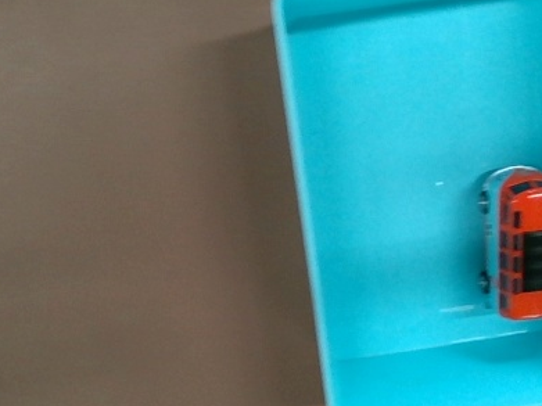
I want to know how far the bus @ (527, 245) is from the camera. Measure in millimetres. Number only.
407
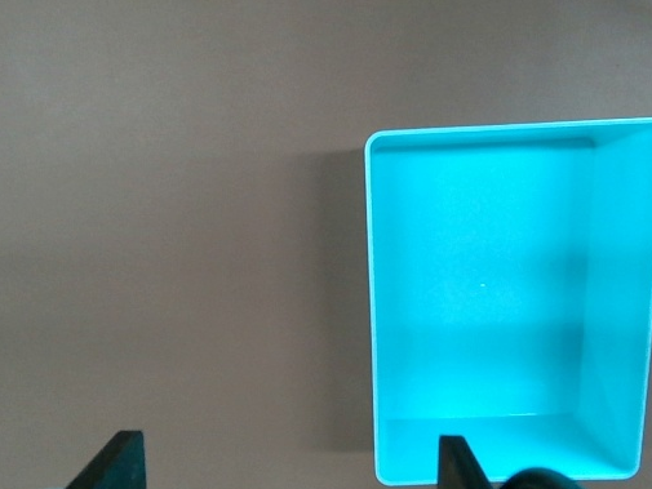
I want to know how far the box @ (620, 299) is from the camera. Measure in millimetres. Number only.
463
